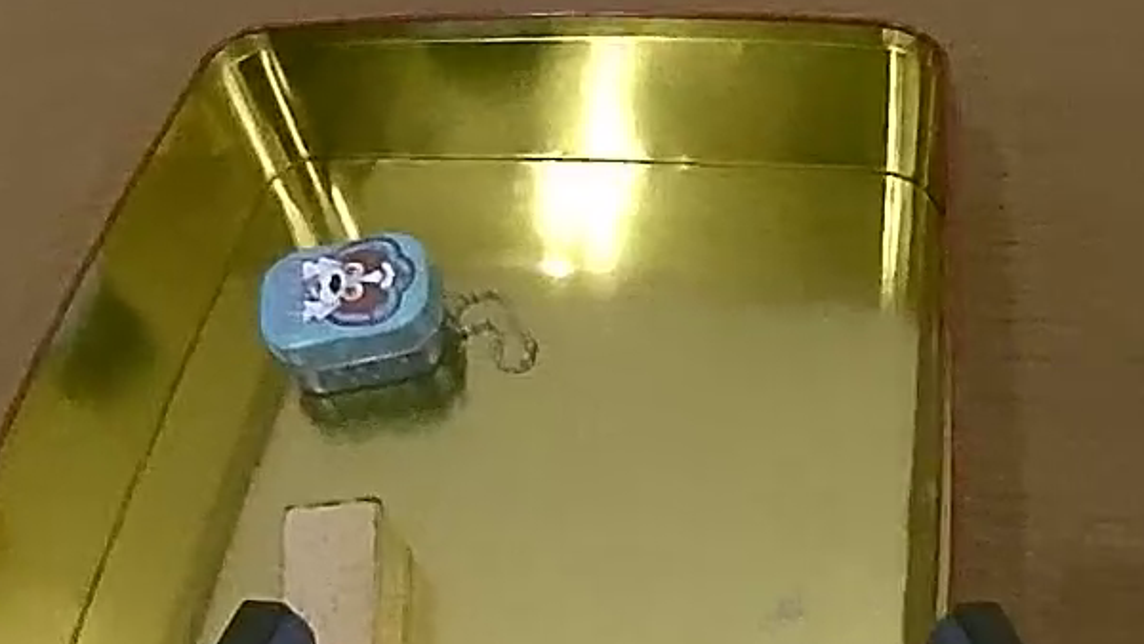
Swinging the camera to the left, is the blue mini tin at column 353, row 311 lost from view earlier or later than the middle of the current shot?

later

In a list sorted by decreasing x-coordinate, would an object exactly at the image centre come before or after the blue mini tin at column 353, row 311?

before

